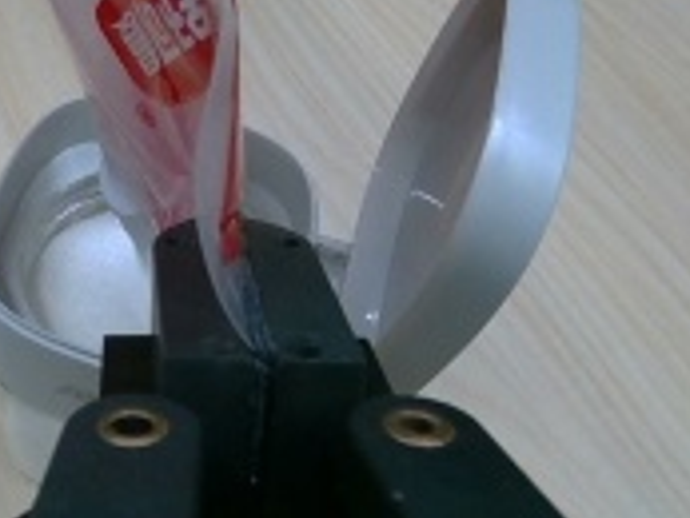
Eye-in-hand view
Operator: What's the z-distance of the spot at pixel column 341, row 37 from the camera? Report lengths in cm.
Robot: The camera is 39.6 cm from the spot at pixel column 341, row 37.
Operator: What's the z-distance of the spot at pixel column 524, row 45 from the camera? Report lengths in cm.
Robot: The camera is 13.4 cm from the spot at pixel column 524, row 45.
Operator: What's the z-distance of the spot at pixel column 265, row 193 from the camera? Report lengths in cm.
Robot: The camera is 21.8 cm from the spot at pixel column 265, row 193.
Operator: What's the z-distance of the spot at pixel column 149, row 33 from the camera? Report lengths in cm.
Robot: The camera is 12.2 cm from the spot at pixel column 149, row 33.
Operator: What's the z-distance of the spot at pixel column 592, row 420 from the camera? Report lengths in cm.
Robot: The camera is 32.1 cm from the spot at pixel column 592, row 420.
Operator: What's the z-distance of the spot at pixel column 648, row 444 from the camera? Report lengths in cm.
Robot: The camera is 32.1 cm from the spot at pixel column 648, row 444.
